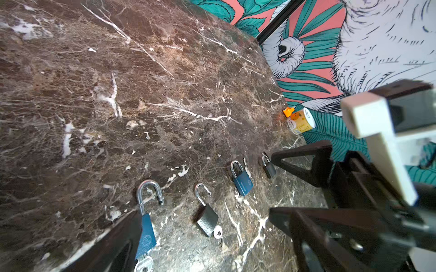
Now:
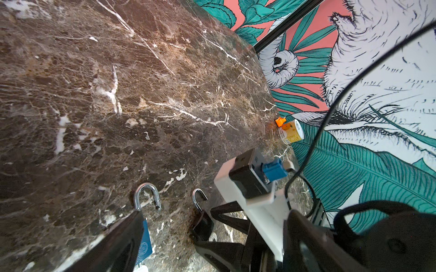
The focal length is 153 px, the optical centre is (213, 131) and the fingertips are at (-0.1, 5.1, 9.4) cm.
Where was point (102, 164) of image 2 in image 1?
[106, 165]
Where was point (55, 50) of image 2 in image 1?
[58, 65]
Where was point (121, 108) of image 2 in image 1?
[121, 112]
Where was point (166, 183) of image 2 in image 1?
[168, 179]
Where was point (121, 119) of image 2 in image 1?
[122, 121]
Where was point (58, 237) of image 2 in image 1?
[70, 231]
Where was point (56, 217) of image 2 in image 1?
[67, 213]
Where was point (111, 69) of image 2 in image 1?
[110, 76]
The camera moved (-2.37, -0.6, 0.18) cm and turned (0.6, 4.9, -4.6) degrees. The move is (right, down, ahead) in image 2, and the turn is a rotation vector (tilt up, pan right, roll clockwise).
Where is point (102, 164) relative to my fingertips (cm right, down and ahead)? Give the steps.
Same point in image 1: (106, 165)
Lens distortion: small
With the camera's turn undone = (106, 165) rotated by (-0.6, -4.9, 4.6) degrees = (82, 159)
Shift in x = 82 − 102 = -20 px
Pixels from centre = 82 − 213 = -131 px
Depth = (focal length × move right − pixels from centre × move ahead) / shift = (153 × (-2.37) − (-131) × 0.18) / (-20) = (-362.61 − (-23.58)) / (-20) = -339.03 / (-20) = 17.0 cm
Right of the camera ≈ -12.4 cm
Down from the camera ≈ 3.5 cm
From the fingertips = (right, down, depth) − fingertips = (-12.4, 3.5, 17.0) − (-0.1, 5.1, 9.4) = (-12.3, -1.6, 7.6) cm
Is that point where the fingertips would close? no
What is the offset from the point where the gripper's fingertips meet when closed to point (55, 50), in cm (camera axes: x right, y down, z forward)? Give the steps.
Same point in image 1: (58, 65)
Lens distortion: small
With the camera's turn undone = (58, 65) rotated by (-0.6, -4.9, 4.6) degrees = (36, 47)
Shift in x = 36 − 55 = -19 px
Pixels from centre = 36 − 213 = -177 px
Depth = (focal length × move right − pixels from centre × move ahead) / shift = (153 × (-2.37) − (-177) × 0.18) / (-19) = (-362.61 − (-31.86)) / (-19) = -330.75 / (-19) = 17.4 cm
Right of the camera ≈ -18.1 cm
Down from the camera ≈ -8.6 cm
From the fingertips = (right, down, depth) − fingertips = (-18.1, -8.6, 17.4) − (-0.1, 5.1, 9.4) = (-18.0, -13.7, 8.0) cm
Is that point where the fingertips would close? no
